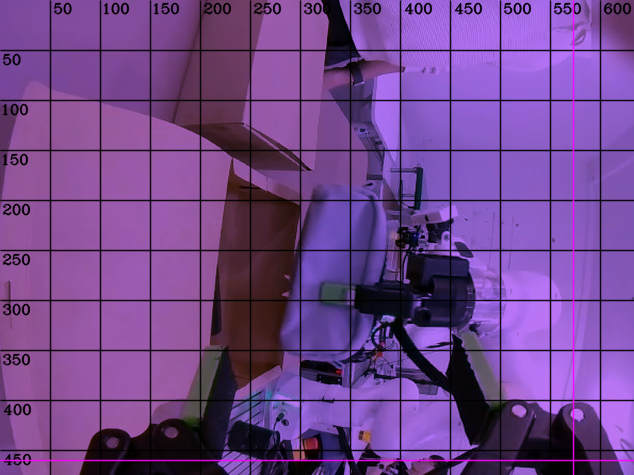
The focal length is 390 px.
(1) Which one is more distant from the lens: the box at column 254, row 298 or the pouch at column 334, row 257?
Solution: the box
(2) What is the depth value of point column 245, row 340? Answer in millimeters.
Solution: 520 mm
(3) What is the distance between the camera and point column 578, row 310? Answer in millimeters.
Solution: 2826 mm
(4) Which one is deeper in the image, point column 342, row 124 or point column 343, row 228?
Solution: point column 342, row 124
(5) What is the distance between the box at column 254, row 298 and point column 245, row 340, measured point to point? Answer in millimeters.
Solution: 60 mm
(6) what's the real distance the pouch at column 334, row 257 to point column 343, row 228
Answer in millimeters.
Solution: 33 mm
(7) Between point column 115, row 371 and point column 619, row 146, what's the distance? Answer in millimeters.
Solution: 3495 mm
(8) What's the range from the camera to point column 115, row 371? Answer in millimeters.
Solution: 217 mm
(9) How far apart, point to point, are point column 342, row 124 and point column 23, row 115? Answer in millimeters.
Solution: 838 mm
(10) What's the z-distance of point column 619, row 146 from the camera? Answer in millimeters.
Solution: 2403 mm
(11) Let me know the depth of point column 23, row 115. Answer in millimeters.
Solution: 150 mm
